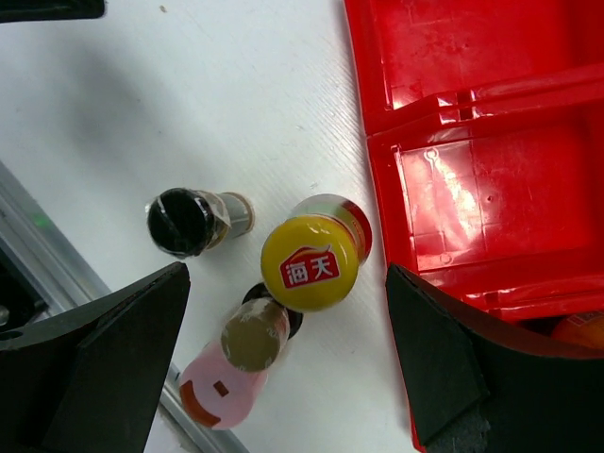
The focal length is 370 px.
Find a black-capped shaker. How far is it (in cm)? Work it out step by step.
Position in the image: (185, 221)
Edges: (186, 188), (213, 247)
Apparent size = √((213 − 186)² + (247 − 188)²) = 65 px
Actual size ≈ 3.8 cm
Depth = focal length × actual size ÷ apparent size = 370 × 3.8 ÷ 65 = 21.6 cm
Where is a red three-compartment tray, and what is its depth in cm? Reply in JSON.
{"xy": [490, 141], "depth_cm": 28.6}
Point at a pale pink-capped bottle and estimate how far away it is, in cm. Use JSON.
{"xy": [217, 392], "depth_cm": 21.8}
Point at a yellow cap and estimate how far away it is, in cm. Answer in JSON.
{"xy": [310, 262], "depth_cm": 12.2}
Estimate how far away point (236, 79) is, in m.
0.311
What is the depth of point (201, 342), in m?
0.333
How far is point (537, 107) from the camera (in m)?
0.211
